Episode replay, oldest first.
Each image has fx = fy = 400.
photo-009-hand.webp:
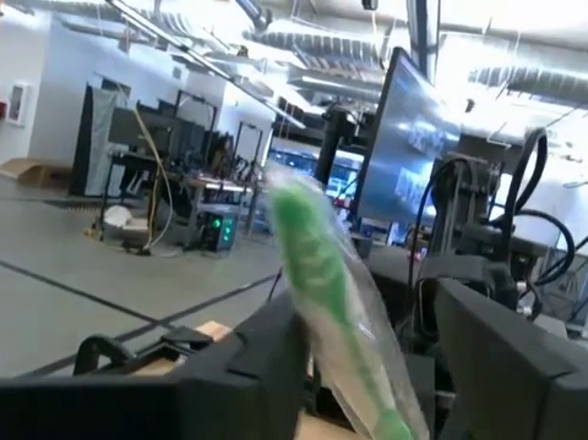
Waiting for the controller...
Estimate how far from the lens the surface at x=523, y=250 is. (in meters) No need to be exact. 0.3
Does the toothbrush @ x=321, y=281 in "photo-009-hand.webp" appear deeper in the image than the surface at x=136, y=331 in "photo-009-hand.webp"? No.
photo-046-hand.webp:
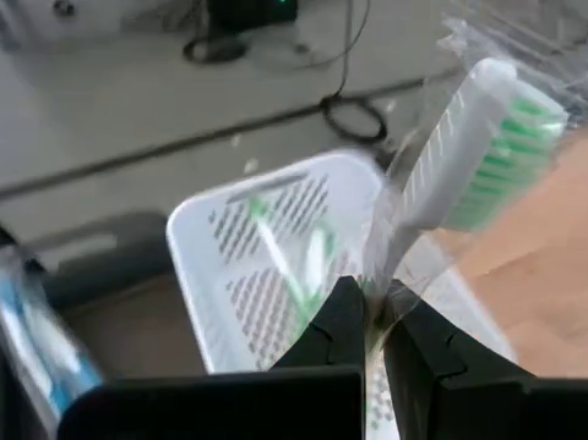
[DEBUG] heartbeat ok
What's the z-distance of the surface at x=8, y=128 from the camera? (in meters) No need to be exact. 1.8
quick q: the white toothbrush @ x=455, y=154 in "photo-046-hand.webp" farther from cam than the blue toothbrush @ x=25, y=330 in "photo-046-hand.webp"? No.
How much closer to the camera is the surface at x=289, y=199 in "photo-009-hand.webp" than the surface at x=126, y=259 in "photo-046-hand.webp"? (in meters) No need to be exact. 0.2
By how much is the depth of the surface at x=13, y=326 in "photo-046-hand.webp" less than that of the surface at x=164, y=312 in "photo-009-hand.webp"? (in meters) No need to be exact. 2.7
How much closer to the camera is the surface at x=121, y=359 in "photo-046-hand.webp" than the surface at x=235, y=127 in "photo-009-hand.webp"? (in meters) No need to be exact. 5.3
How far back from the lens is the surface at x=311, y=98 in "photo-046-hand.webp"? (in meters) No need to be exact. 1.9
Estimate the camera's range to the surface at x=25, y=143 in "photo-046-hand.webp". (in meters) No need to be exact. 1.8
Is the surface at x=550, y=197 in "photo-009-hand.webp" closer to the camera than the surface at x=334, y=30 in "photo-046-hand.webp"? No.
